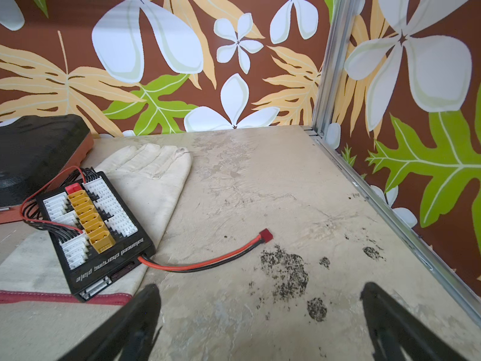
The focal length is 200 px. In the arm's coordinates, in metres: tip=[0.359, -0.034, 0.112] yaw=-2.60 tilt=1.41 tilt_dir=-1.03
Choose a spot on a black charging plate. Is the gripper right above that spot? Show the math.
Black charging plate: pixel (96, 228)
Going straight down, the gripper lands: below the image
Error right in the image ≈ -0.159 m
Error up in the image ≈ 0.093 m
Image right, in the arm's axes = (cos(yaw), sin(yaw)) = (cos(-2.60), sin(-2.60)) = (-0.857, -0.516)
Image up, in the arm's axes = (-sin(yaw), cos(yaw)) = (0.516, -0.857)
Move = error right * image right + error up * image up = -0.159 * (-0.857, -0.516) + 0.093 * (0.516, -0.857) = (0.184, 0.002) m
Target = tip + move = (0.359, -0.034) + (0.184, 0.002) = (0.543, -0.032) m
Length of the move = sqrt(0.184^2 + 0.002^2) = 0.184 m
Lined up (within 0.02 m)? 0.184 >= 0.02, so no
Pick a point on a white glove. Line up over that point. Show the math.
White glove: pixel (146, 168)
Going straight down, the gripper lands: below the image
Error right in the image ≈ -0.165 m
Error up in the image ≈ 0.211 m
Image right, in the arm's axes = (cos(yaw), sin(yaw)) = (cos(-2.60), sin(-2.60)) = (-0.857, -0.516)
Image up, in the arm's axes = (-sin(yaw), cos(yaw)) = (0.516, -0.857)
Move = error right * image right + error up * image up = -0.165 * (-0.857, -0.516) + 0.211 * (0.516, -0.857) = (0.250, -0.096) m
Target = tip + move = (0.359, -0.034) + (0.250, -0.096) = (0.609, -0.130) m
Length of the move = sqrt(0.250^2 + (-0.096)^2) = 0.268 m
Lined up to begin with (within 0.02 m)? 0.268 >= 0.02, so no
